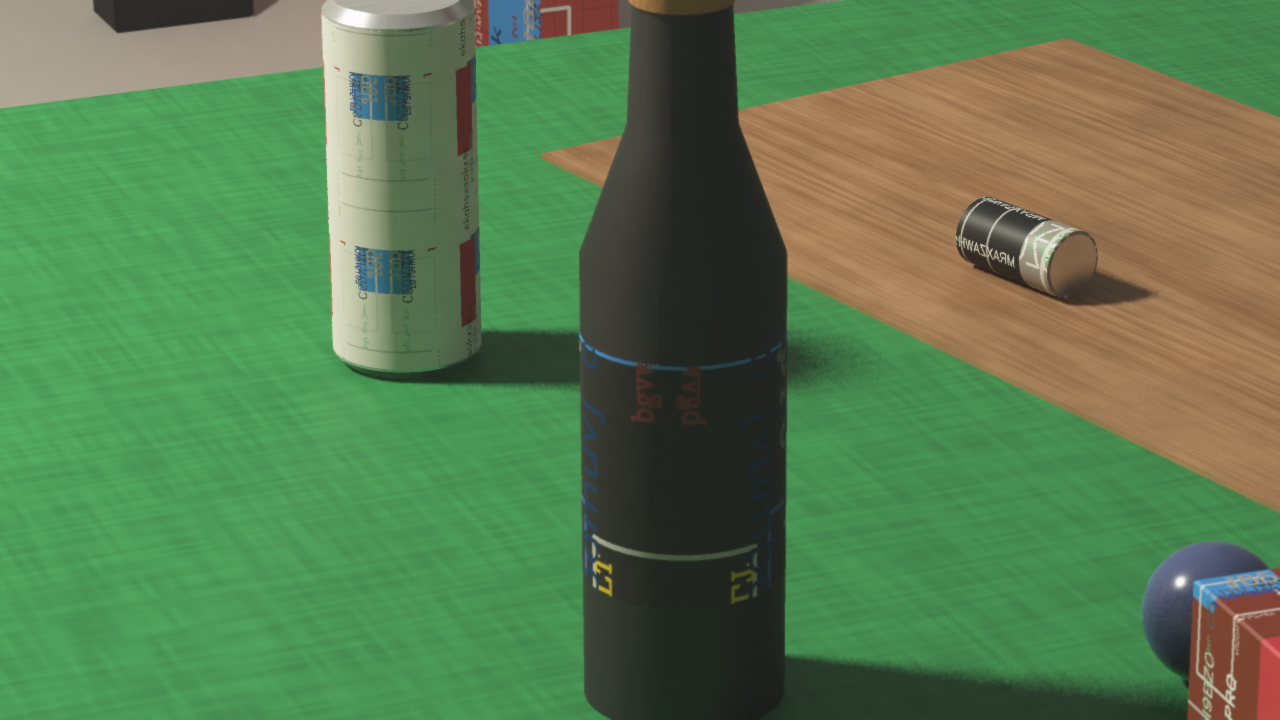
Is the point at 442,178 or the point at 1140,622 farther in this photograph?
the point at 442,178

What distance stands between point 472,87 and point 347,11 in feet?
0.17

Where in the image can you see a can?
(402, 184)

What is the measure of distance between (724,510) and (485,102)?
0.61 meters

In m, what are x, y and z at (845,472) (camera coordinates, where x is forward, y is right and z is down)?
(1.440, 0.069, 0.038)

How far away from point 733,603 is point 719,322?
0.09 m

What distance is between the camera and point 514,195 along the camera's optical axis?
170.5 centimetres

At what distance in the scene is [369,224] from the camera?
149.9 centimetres

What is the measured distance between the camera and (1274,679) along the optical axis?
112.0cm

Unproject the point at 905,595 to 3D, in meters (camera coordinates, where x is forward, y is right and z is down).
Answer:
(1.347, 0.083, 0.074)

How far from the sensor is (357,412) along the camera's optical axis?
149.2 centimetres

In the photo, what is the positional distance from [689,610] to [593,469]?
49 millimetres

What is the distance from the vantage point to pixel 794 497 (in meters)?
1.42

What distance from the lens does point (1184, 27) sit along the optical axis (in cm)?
191.2

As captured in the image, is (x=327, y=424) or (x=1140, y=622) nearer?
(x=1140, y=622)

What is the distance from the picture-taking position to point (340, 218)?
59.32 inches

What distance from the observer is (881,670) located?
129.7 cm
